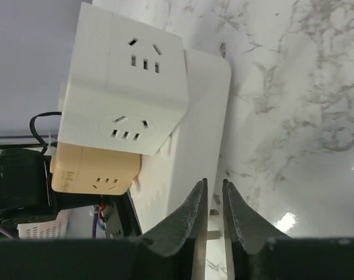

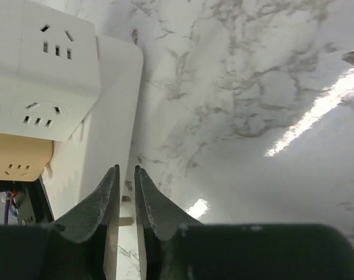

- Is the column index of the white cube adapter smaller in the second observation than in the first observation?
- Yes.
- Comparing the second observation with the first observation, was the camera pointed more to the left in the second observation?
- No.
